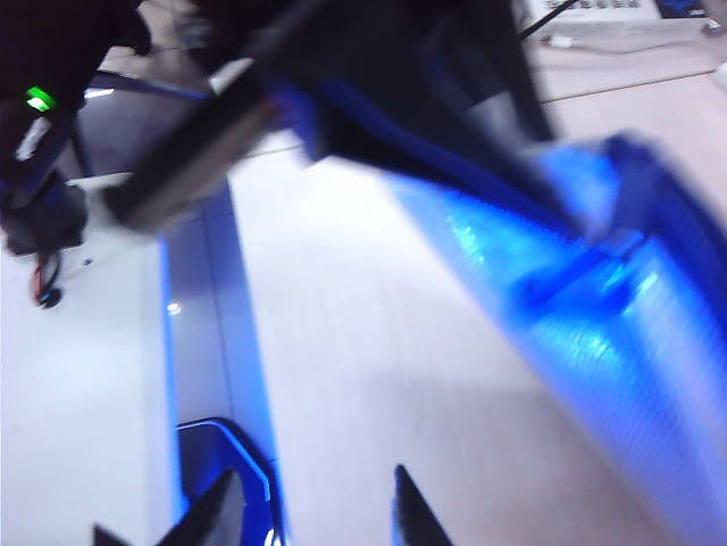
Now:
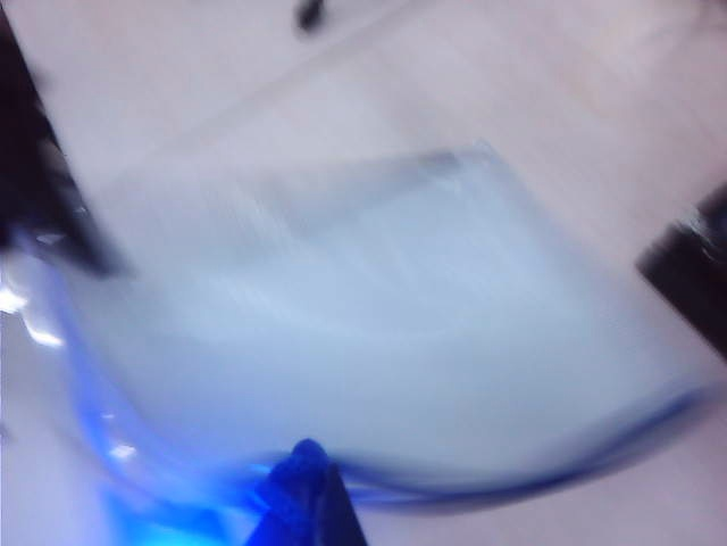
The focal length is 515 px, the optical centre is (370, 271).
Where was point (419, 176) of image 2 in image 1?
hidden
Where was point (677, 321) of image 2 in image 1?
out of view
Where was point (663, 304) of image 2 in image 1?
out of view
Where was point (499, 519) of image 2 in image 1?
out of view
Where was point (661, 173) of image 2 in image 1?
out of view
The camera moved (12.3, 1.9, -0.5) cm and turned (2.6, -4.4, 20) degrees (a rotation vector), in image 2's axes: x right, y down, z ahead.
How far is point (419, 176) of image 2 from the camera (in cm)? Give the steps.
Match in image 1: hidden, so can't triangulate
Depth by eye: about 42.9 cm
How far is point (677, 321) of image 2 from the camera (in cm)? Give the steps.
Match in image 1: out of view, so can't triangulate
Depth by eye: about 33.8 cm
